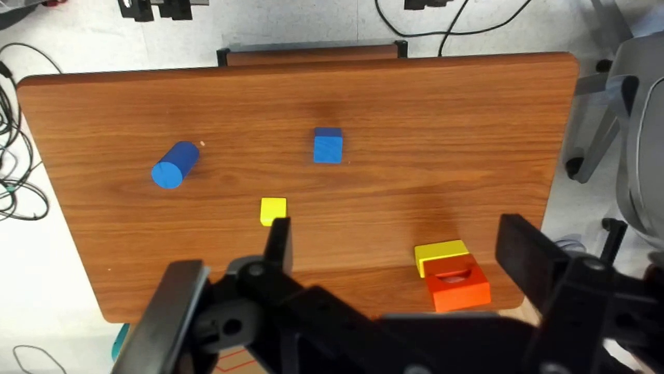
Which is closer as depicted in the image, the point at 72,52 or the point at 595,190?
the point at 72,52

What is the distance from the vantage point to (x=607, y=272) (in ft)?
0.34

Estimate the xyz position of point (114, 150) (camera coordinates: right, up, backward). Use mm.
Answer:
(-247, 43, -432)

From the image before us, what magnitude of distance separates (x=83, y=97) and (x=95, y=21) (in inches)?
32.78

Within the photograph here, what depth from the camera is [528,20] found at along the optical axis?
1072 millimetres

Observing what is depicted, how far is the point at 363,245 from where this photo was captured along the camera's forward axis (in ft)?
1.63

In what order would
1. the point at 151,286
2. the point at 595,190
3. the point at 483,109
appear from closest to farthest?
the point at 483,109 → the point at 151,286 → the point at 595,190

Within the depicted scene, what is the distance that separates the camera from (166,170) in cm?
37.9

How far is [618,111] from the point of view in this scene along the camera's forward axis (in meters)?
0.77

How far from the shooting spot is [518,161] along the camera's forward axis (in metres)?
0.44

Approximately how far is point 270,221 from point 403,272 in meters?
0.20

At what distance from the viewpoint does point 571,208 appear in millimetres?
1353

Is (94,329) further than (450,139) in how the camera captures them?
Yes

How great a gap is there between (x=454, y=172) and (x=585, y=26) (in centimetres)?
95.8

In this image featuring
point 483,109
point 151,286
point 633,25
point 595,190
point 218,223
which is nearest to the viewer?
point 483,109

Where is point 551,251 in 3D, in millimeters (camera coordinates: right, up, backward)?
(71, -20, -124)

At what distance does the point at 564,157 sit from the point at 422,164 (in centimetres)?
106.5

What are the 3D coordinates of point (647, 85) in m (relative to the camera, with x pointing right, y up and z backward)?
(0.526, 0.172, -0.637)

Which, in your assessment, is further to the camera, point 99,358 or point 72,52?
point 99,358

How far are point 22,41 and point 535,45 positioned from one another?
1460mm

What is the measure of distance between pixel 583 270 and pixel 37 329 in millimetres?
1977

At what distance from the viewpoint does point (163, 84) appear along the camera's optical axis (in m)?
0.40

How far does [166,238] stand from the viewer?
19.17 inches
